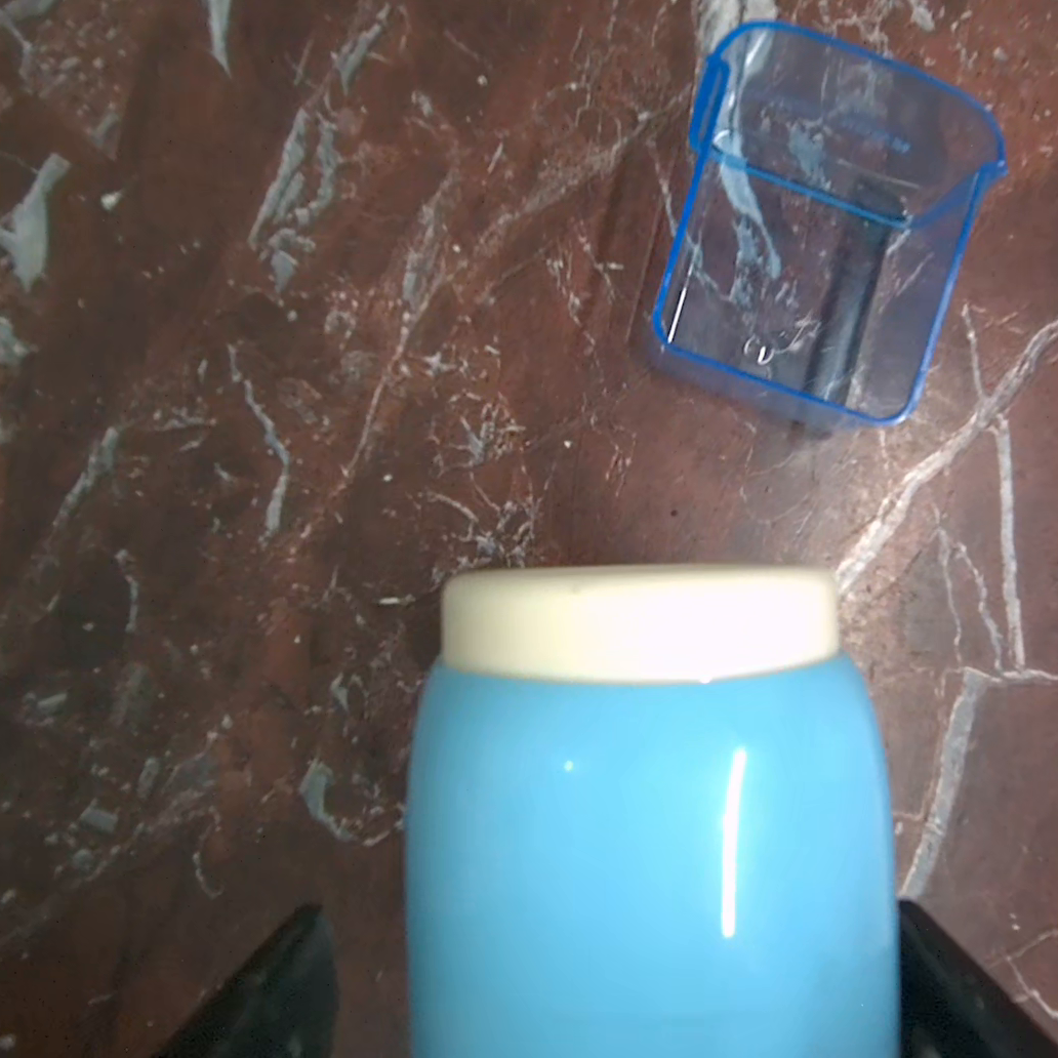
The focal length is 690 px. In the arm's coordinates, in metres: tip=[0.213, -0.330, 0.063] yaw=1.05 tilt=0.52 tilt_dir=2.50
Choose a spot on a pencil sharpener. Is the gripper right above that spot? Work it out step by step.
Pencil sharpener: pixel (649, 833)
Going straight down, the gripper lands at: (605, 928)
Error right in the image ≈ 0.001 m
Error up in the image ≈ 0.024 m
Image right, in the arm's axes = (cos(yaw), sin(yaw)) = (cos(1.05), sin(1.05)) = (0.498, 0.867)
Image up, in the arm's axes = (-sin(yaw), cos(yaw)) = (-0.867, 0.498)
Move = error right · image right + error up · image up = 0.001 · (0.498, 0.867) + 0.024 · (-0.867, 0.498) = (-0.020, 0.013) m
Target = tip + move = (0.213, -0.330) + (-0.020, 0.013) = (0.193, -0.317) m
Distance to move = √((-0.020)² + 0.013²) = 0.024 m
Lined up (within 0.02 m)? 0.024 ≥ 0.02, so no
